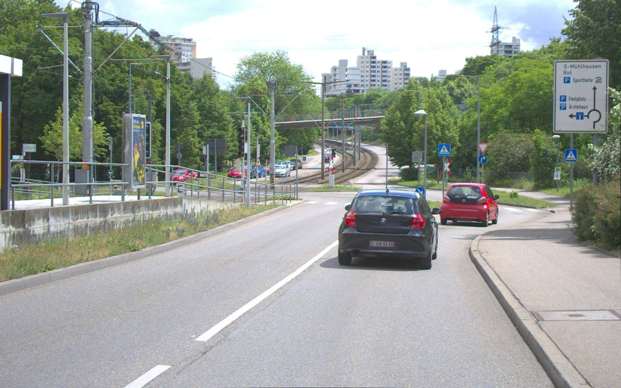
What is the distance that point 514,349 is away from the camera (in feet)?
35.3

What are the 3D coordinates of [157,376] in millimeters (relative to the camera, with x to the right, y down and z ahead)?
(-1181, 1447, 8671)

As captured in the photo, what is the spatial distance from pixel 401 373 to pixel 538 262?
12.0m

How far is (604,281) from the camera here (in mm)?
16600

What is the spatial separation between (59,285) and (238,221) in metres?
17.0

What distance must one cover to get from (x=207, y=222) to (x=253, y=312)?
1500 centimetres

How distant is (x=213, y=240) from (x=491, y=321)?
1425 cm

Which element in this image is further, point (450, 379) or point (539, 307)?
point (539, 307)

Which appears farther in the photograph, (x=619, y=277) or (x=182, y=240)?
(x=182, y=240)

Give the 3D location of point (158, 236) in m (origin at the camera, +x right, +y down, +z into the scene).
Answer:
(-3.15, 0.96, 23.26)

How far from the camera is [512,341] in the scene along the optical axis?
1126 centimetres

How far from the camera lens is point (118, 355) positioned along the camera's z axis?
31.9 ft

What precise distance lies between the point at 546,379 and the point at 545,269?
32.5 feet

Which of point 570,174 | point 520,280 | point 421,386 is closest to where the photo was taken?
point 421,386

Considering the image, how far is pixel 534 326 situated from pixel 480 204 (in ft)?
82.0

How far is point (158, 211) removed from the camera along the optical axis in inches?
1129

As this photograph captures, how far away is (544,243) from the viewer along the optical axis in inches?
1022

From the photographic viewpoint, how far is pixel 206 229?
2770cm

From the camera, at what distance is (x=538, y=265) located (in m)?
19.8

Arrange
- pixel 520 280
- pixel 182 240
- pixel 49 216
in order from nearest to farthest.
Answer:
pixel 520 280 < pixel 49 216 < pixel 182 240

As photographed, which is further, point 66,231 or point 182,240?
point 182,240

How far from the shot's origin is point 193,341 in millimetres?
10563

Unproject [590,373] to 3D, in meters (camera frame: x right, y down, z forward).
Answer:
(2.24, 1.45, 8.82)
